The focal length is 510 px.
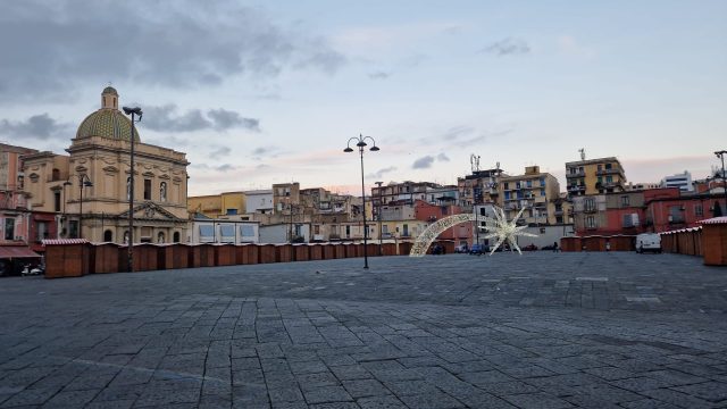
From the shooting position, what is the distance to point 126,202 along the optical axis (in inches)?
2500

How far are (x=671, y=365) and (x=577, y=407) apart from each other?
2.19 metres

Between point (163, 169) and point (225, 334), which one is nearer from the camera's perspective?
point (225, 334)

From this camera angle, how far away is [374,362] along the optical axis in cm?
609

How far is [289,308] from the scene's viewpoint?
37.6ft

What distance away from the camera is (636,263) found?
29.1m

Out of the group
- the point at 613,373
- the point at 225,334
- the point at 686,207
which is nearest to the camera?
the point at 613,373

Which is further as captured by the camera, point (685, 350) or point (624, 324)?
point (624, 324)

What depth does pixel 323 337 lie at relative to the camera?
7.79 metres

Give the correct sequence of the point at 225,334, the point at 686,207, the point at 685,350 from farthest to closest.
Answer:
the point at 686,207
the point at 225,334
the point at 685,350

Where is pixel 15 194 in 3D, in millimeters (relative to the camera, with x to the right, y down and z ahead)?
(-38556, -1069, 56844)

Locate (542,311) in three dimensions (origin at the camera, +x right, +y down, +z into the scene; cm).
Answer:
(369, 222, 1059)

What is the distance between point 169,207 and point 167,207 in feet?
1.51

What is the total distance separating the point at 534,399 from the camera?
462cm

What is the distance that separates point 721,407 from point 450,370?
96.7 inches

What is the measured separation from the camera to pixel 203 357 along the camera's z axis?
6527 millimetres

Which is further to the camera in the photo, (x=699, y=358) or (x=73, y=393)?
(x=699, y=358)

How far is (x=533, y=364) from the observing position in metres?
5.93

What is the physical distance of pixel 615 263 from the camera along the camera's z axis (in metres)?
29.5

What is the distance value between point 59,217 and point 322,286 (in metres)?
46.3

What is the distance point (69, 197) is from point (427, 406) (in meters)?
68.8

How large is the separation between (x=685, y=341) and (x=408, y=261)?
108ft

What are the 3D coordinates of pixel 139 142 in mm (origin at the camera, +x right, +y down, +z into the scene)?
(-29584, -8164, 67688)
